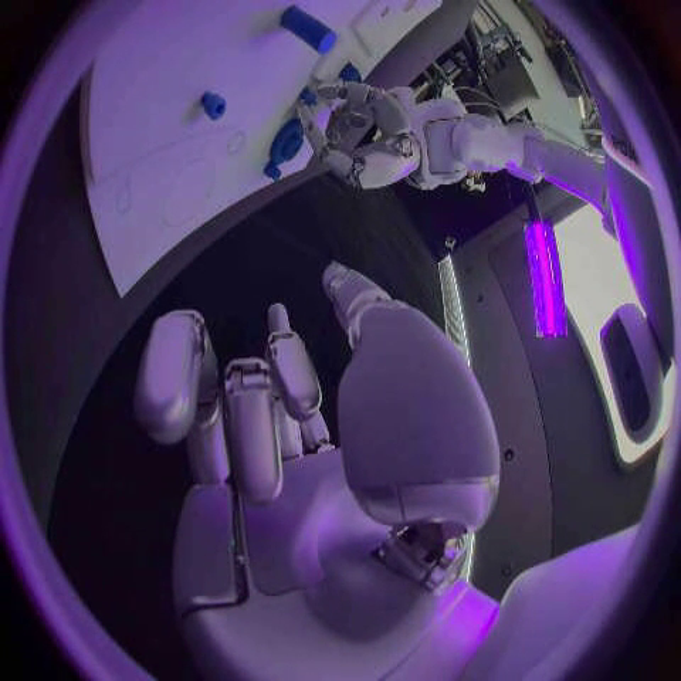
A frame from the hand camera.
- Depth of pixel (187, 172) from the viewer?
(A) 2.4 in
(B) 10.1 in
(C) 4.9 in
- C
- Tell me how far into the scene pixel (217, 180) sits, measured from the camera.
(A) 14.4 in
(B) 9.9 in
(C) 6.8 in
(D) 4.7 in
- C
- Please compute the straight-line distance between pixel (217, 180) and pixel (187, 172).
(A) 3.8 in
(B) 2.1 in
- B
